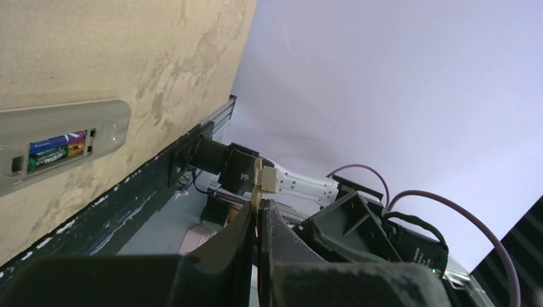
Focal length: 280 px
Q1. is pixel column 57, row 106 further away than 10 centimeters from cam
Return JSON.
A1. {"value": true}

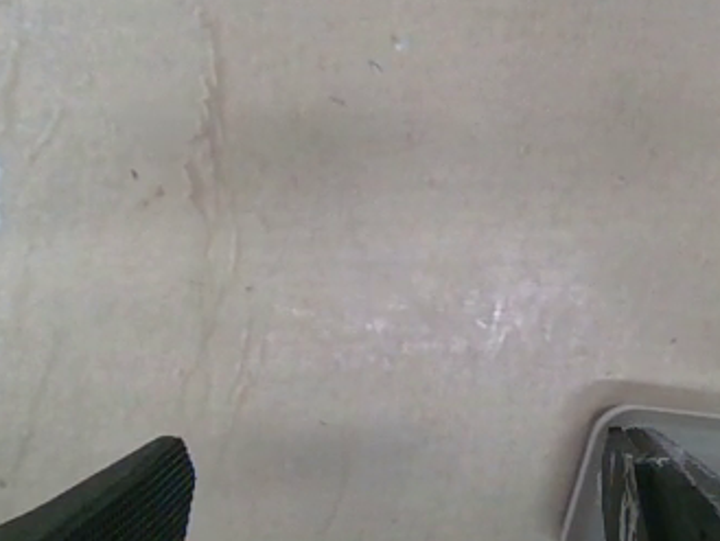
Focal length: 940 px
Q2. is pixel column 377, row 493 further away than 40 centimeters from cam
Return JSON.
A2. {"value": false}

